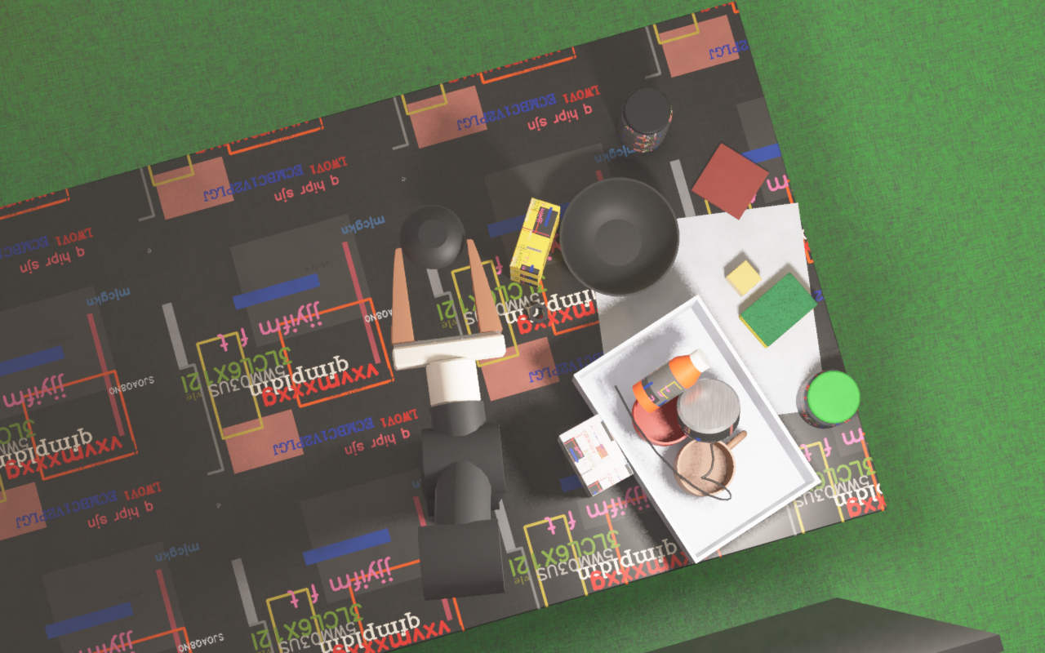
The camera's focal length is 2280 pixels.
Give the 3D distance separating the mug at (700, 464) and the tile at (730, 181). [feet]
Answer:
about 1.3ft
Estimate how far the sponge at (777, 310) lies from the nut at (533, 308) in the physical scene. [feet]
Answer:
about 1.1ft
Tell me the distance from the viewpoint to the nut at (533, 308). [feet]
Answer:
about 10.4ft
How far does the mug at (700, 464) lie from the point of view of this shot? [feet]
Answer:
about 10.4ft
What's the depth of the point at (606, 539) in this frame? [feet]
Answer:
about 10.4ft
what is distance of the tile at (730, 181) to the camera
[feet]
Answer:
about 10.5ft
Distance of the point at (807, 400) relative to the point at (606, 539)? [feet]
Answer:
about 1.1ft
